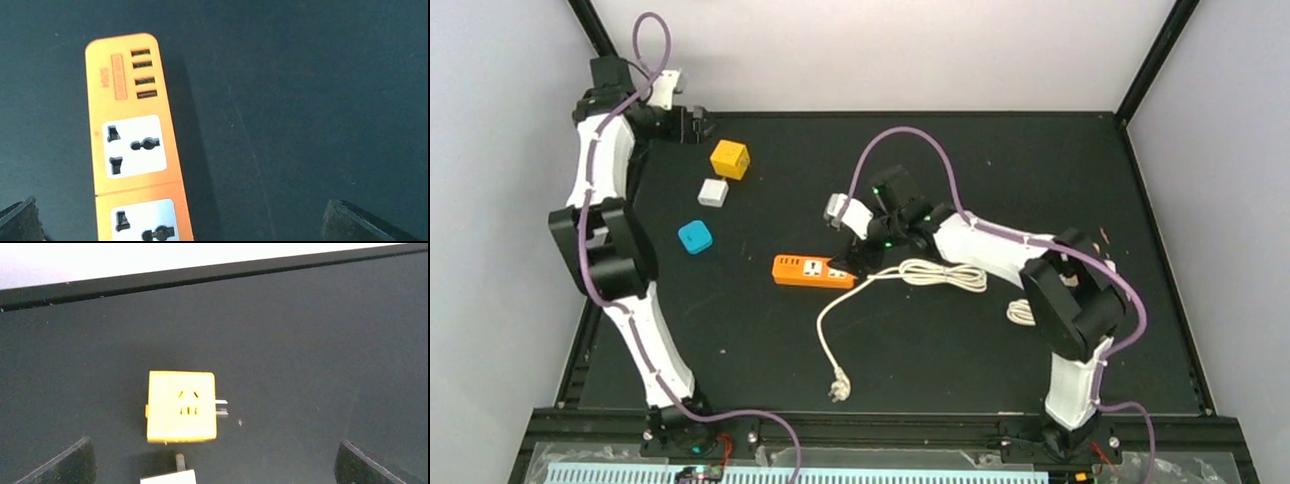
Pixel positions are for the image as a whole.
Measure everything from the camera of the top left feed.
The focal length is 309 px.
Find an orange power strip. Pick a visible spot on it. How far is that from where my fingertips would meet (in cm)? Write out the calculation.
Where the fingertips would meet: at (182, 217), depth ≈ 9.6 cm
Orange power strip: at (141, 165), depth ≈ 17.4 cm
Ahead = object depth - fingertip depth = 17.4 - 9.6 = 7.8 cm
Right of the fingertips ≈ -2.1 cm
Down from the fingertips ≈ -0.2 cm
Total distance = √(ahead² + right² + down²) = √(7.8² + (-2.1)² + (-0.2)²) = 8.1 cm
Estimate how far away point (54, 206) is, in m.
0.19
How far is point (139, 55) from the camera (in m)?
0.21
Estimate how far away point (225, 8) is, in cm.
26.1
